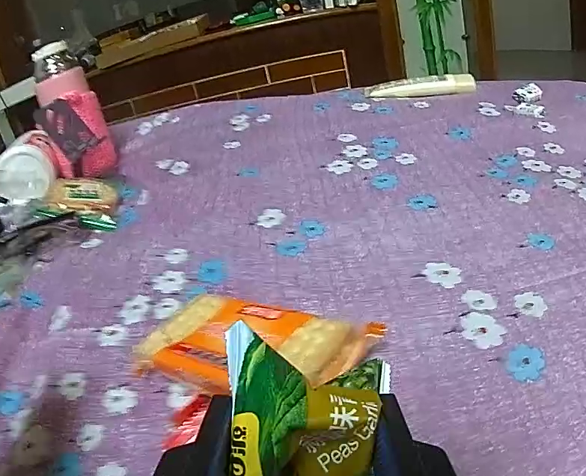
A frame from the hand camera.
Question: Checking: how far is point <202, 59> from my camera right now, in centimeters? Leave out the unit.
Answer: 115.3

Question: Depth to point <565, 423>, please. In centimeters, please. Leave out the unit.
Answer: 16.3

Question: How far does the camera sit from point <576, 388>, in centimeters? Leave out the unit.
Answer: 17.5

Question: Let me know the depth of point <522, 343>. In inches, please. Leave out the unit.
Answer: 8.2

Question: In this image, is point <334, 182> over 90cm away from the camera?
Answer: No.

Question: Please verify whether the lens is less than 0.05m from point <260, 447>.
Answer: No.

